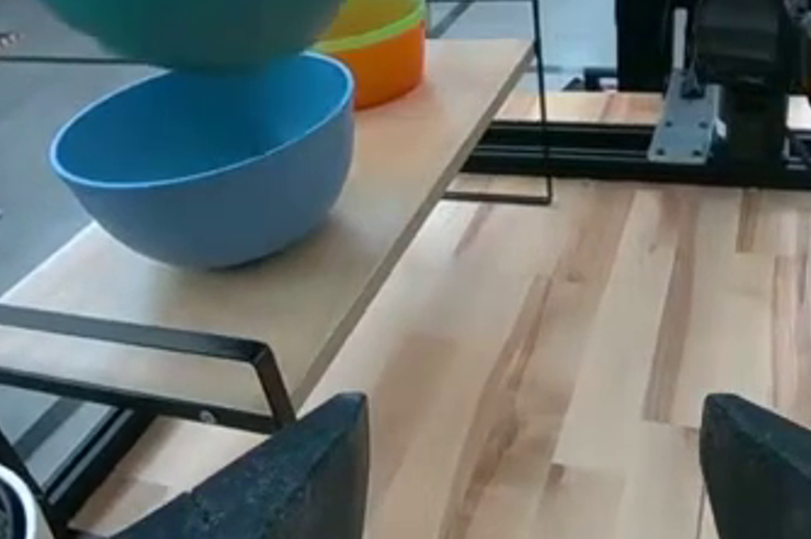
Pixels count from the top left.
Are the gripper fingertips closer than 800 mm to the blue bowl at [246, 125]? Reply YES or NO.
YES
